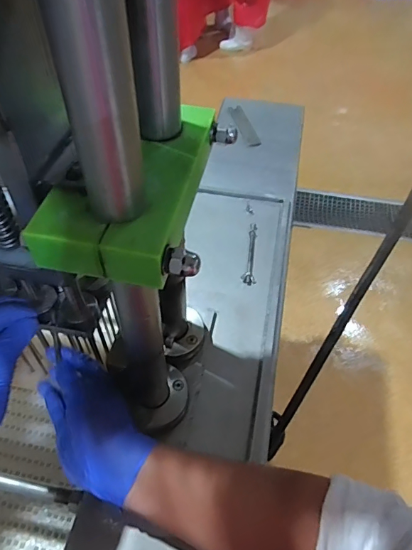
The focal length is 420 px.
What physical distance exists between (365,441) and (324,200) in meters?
1.284

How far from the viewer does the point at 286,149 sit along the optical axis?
856mm

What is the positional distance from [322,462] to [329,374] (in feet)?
0.973

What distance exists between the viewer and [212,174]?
2.577 feet

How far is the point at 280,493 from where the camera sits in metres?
0.346

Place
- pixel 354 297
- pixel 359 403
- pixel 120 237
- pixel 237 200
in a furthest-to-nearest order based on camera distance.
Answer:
pixel 359 403 → pixel 237 200 → pixel 354 297 → pixel 120 237

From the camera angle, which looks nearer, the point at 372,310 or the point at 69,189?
the point at 69,189

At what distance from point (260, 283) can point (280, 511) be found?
33.7cm

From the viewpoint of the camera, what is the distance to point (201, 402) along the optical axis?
0.501m

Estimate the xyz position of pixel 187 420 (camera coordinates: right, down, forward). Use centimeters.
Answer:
(-2.2, 16.8, 48.7)

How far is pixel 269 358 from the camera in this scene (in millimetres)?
537

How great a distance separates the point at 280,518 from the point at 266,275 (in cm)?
35.6

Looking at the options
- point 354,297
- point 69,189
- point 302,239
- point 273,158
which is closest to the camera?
point 69,189

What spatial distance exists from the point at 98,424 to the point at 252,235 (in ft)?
1.303

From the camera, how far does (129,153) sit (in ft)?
0.771

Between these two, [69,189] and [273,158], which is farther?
[273,158]

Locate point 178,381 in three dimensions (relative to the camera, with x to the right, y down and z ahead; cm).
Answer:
(-3.2, 12.5, 49.2)

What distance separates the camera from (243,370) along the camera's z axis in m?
0.527

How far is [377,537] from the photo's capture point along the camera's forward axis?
0.306 metres

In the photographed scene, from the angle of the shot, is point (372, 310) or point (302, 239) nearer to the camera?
point (372, 310)

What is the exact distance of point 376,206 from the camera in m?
2.143

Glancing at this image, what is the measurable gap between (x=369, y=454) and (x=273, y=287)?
3.628 ft

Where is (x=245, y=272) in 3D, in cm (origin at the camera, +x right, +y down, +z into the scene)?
(5.9, -0.4, 63.1)
